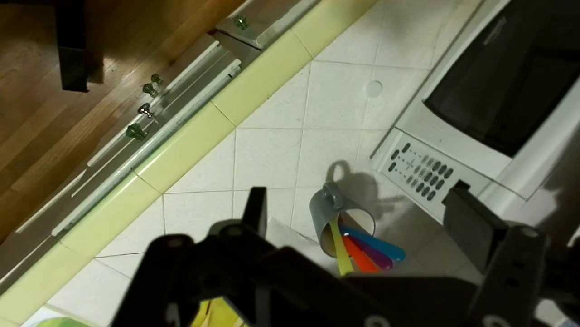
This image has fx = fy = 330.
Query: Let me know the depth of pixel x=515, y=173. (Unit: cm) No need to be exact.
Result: 37
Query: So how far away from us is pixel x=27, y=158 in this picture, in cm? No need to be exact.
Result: 127
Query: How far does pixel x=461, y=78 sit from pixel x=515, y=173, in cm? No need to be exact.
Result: 19
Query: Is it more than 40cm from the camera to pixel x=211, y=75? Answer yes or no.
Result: yes
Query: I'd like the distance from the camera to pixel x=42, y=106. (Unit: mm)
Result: 1221
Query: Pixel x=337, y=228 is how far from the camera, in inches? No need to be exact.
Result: 22
